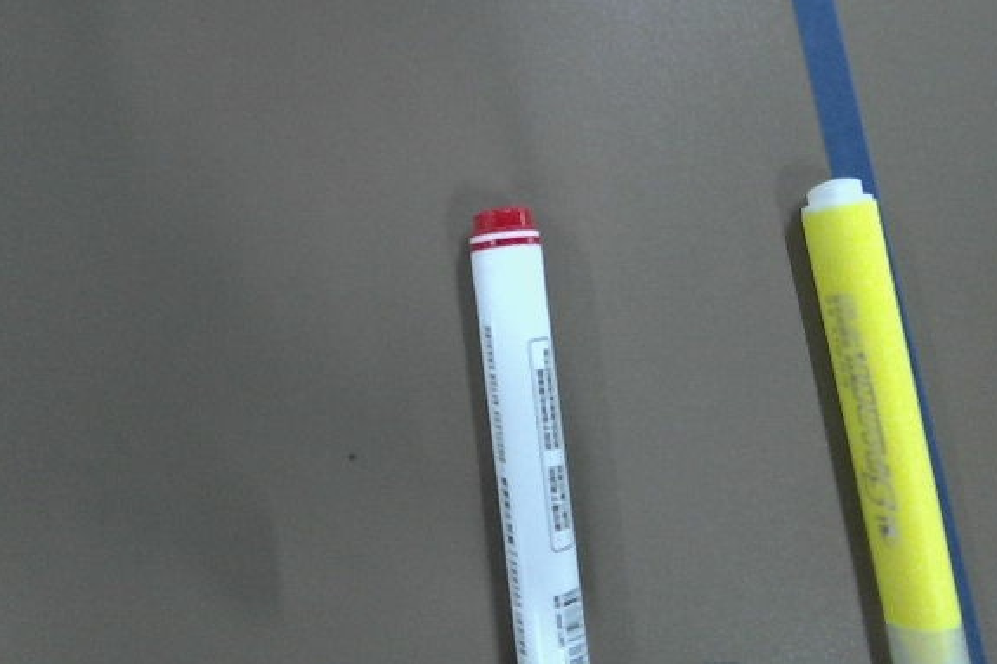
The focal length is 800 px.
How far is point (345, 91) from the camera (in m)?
0.186
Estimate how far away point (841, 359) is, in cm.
17.7
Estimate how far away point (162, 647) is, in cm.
17.7
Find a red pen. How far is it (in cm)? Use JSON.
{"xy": [526, 456], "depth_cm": 16.8}
